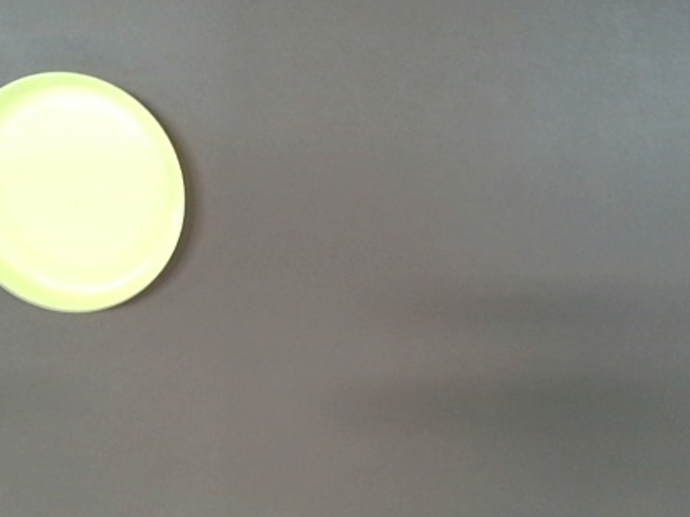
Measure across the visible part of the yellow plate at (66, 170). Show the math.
True size ~ 18.7 cm
Opposite edges: (67, 72), (67, 311)
Size in pixels = 311 - 72 = 239 px
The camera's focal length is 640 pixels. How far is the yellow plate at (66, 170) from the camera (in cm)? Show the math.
Depth = focal length * true size / size in pixels = 640 * 18.7 / 239 = 50.1 cm
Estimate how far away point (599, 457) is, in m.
0.555
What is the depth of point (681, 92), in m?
0.483
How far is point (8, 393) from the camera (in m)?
0.552
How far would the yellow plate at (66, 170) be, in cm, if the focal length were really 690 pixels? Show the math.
Depth = focal length * true size / size in pixels = 690 * 18.7 / 239 = 54.0 cm
